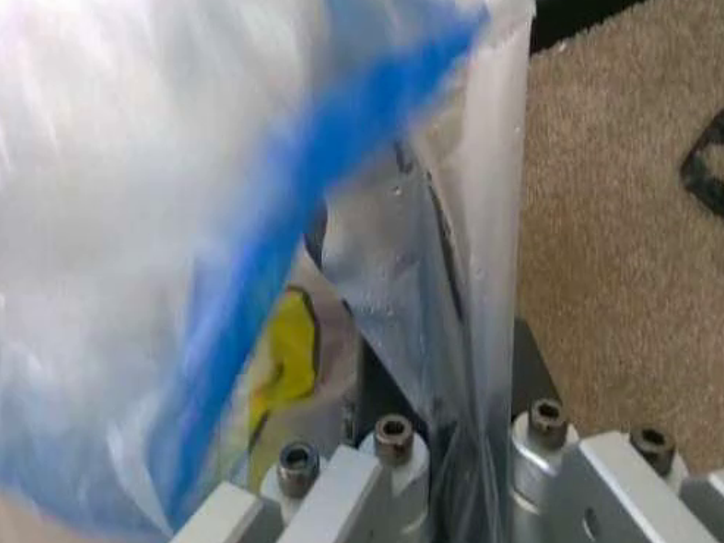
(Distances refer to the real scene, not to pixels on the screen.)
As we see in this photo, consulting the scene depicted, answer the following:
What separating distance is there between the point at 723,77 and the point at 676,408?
19.4 cm

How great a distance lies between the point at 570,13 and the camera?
1.349 ft

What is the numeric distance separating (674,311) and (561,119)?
0.156 meters

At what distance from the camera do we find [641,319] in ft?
1.132

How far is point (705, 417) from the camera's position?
0.306 meters

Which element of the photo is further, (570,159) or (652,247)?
(570,159)

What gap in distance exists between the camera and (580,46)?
1.384ft

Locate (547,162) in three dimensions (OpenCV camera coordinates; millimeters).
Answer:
(162, -71, 415)

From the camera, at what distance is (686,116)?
1.189 feet

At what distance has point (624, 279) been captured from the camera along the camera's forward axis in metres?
0.358

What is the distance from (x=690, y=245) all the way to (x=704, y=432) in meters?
0.102

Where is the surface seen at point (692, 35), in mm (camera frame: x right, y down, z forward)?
(263, -140, 373)

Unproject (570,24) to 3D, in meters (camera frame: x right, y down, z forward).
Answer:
(0.183, -0.162, 0.417)

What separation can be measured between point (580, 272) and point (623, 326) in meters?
0.046

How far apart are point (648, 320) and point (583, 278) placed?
5.3cm

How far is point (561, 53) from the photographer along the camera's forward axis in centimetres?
43.1

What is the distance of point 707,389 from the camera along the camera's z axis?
31.0 centimetres

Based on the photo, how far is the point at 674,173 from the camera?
0.357 m

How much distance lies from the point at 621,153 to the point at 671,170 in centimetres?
3.8
